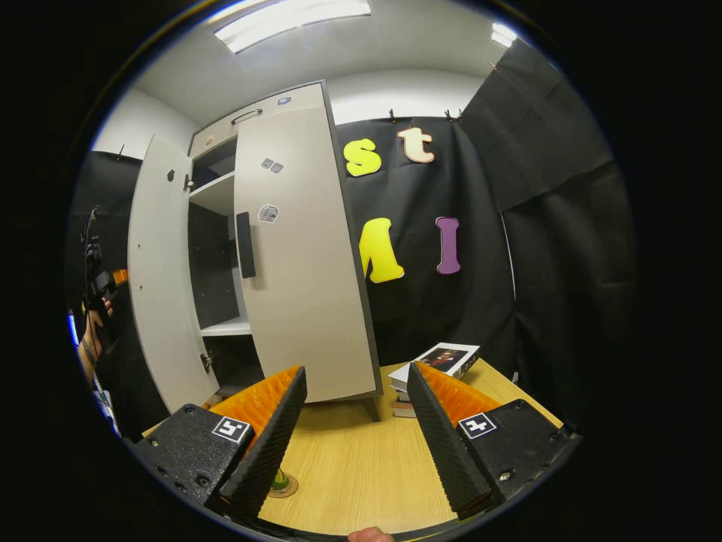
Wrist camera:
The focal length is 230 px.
Query: Find the depth of the pale cabinet at 221,188. Roughly is fine.
Result: around 51 cm
Query: Need the farther of point 313,424 and point 478,377 from the camera.
Result: point 478,377
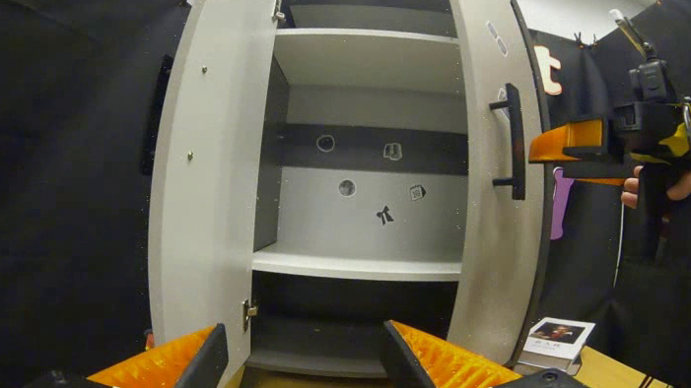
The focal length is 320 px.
Query: Find the depth of point 260,245. Roughly is fine.
Result: around 57 cm
Query: Need the farther of point 383,196 and point 436,52 from the camera.
Result: point 383,196
